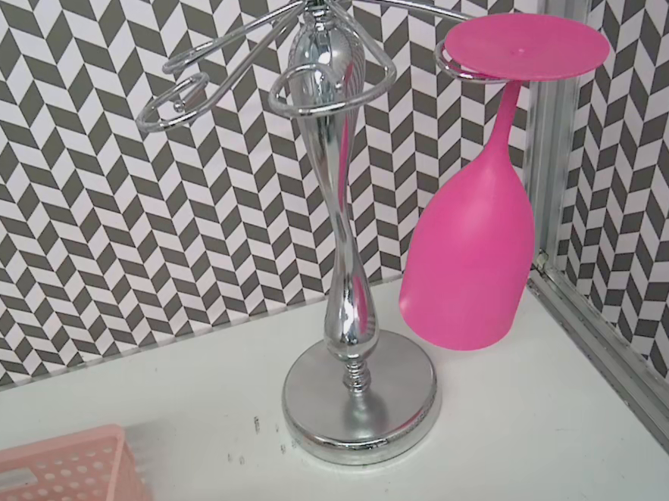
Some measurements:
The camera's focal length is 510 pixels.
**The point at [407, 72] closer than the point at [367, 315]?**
No.

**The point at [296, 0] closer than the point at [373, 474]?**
Yes.

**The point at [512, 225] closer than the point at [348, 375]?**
Yes.

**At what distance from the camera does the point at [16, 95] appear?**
468 millimeters.

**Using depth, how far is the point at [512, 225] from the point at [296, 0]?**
176 millimeters.

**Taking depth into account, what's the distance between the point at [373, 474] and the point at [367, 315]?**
123 millimeters.

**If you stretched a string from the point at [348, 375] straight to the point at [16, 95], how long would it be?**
395 millimeters.

